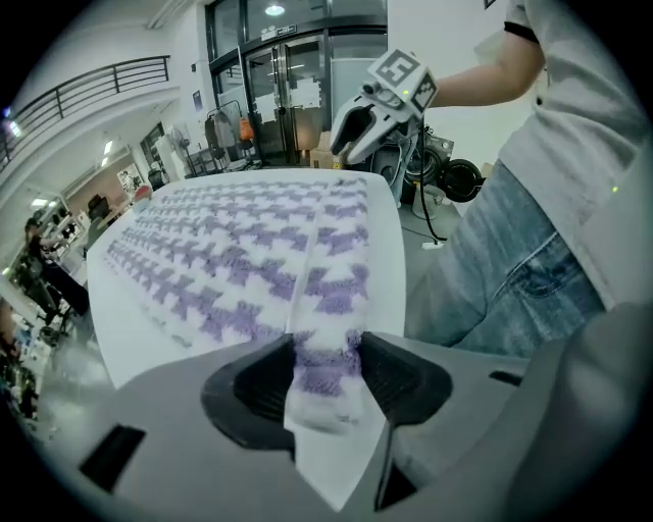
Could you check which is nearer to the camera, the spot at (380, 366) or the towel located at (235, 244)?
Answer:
The spot at (380, 366) is closest.
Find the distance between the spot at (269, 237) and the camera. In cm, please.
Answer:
About 15.2 centimeters from the camera.
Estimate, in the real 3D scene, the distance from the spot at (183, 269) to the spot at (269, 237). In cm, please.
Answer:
The distance is about 10.4 centimeters.
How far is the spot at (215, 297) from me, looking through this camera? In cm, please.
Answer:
Somewhere near 11.9 centimeters.
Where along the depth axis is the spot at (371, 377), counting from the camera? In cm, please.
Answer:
Close to 7.6 centimeters.
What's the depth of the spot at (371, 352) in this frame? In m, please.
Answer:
Roughly 0.075 meters from the viewpoint.
